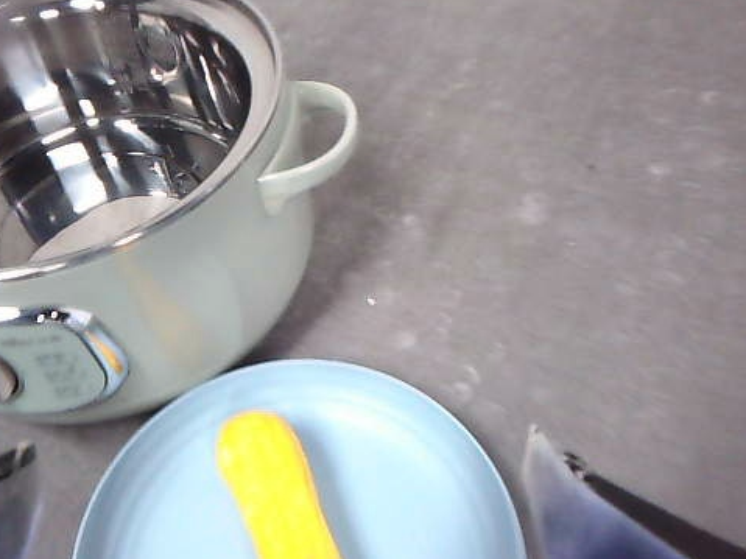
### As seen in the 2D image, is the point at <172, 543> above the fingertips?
No.

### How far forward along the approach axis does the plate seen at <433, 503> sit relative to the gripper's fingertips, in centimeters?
16.7 centimeters ahead.

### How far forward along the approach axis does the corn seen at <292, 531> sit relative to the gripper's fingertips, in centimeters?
13.4 centimeters ahead.

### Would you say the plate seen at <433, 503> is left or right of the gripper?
I'd say right.

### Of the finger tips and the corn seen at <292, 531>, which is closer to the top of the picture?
The finger tips are nearer the top of the picture than the corn seen at <292, 531>.

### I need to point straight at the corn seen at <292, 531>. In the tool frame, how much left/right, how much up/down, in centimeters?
In gripper coordinates, pointing the fingers straight at the corn seen at <292, 531> calls for a shift of 0.2 centimeters to the right and 11.8 centimeters down.

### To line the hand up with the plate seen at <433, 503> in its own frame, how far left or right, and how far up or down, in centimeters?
Shift 6.9 centimeters to the right and 12.7 centimeters down.

